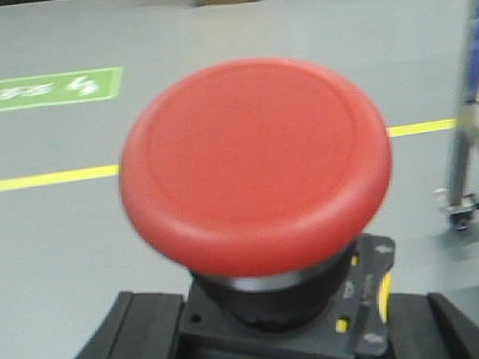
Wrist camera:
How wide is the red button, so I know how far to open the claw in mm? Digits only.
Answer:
43
